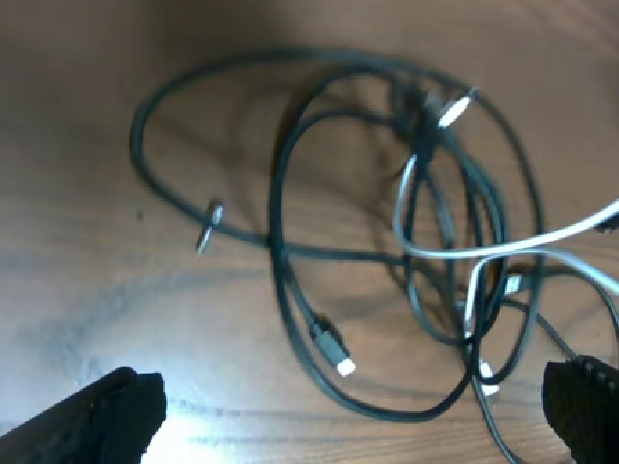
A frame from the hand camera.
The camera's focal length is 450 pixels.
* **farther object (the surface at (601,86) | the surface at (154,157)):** the surface at (601,86)
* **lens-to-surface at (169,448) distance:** 21.5 centimetres
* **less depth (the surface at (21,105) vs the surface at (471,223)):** the surface at (21,105)
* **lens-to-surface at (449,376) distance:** 27.4 centimetres
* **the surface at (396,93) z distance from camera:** 25.5 centimetres
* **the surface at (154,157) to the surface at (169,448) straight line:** 13.4 centimetres
